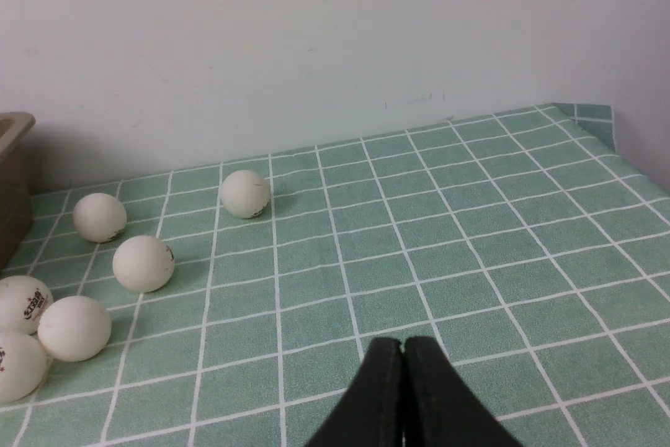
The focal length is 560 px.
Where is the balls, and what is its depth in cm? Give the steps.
Pixel: (142, 264)
Edge pixels: (122, 243), (164, 285)
Span in pixels = sqrt((164 - 122)^2 + (285 - 243)^2) = 59 px
Real span: about 4.1 cm
Distance = focal length * real span / span in pixels = 560 * 4.1 / 59 = 38.9 cm
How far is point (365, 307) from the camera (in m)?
0.373
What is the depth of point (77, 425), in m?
0.315
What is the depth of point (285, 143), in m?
0.583
